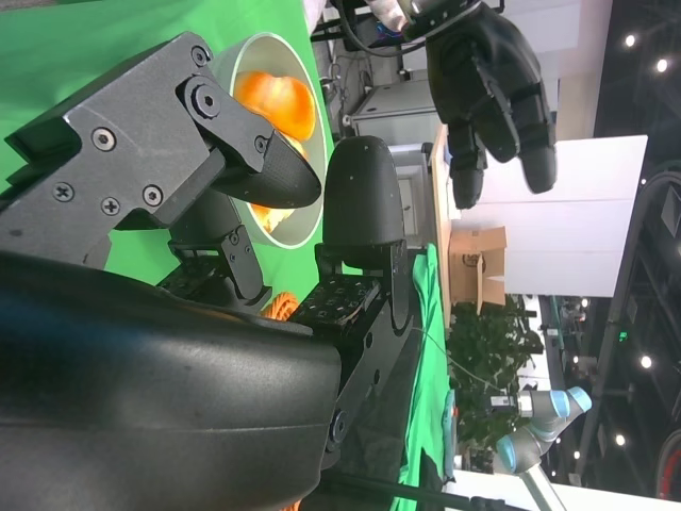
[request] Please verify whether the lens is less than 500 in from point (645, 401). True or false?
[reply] True.
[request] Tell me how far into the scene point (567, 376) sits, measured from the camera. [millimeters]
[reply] 5739 mm.
